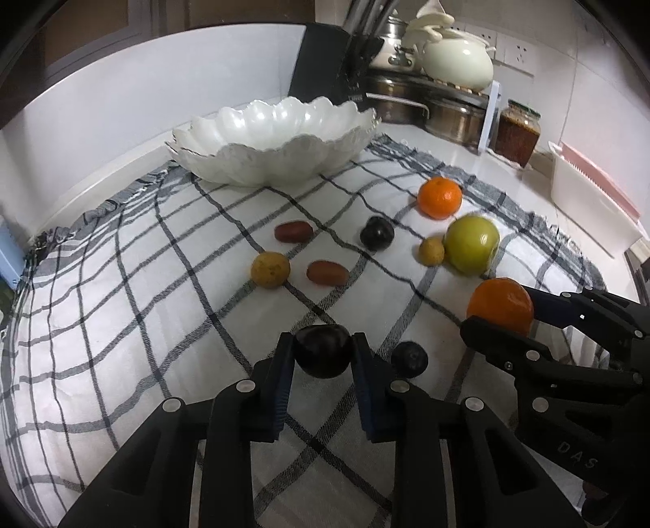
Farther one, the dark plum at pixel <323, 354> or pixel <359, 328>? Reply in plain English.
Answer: Of the two, the dark plum at pixel <323, 354> and pixel <359, 328>, the farther is pixel <359, 328>.
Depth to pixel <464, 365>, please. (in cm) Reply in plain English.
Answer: From the viewpoint of this photo, pixel <464, 365> is 13.3 cm away.
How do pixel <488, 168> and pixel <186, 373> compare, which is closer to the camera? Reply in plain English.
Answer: Looking at pixel <488, 168> and pixel <186, 373>, what sits nearer the lens is pixel <186, 373>.
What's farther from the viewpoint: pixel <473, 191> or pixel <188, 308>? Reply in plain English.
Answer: Of pixel <473, 191> and pixel <188, 308>, the one with the larger depth is pixel <473, 191>.
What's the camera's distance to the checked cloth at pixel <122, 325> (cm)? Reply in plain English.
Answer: Measured from the camera, the checked cloth at pixel <122, 325> is 14.9 cm away.
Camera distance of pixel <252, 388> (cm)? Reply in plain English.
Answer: Pixel <252, 388> has a depth from the camera of 7.6 cm.
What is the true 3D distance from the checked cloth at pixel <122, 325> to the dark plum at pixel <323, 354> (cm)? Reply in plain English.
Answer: Going straight from the checked cloth at pixel <122, 325> to the dark plum at pixel <323, 354> covers 16.4 cm.
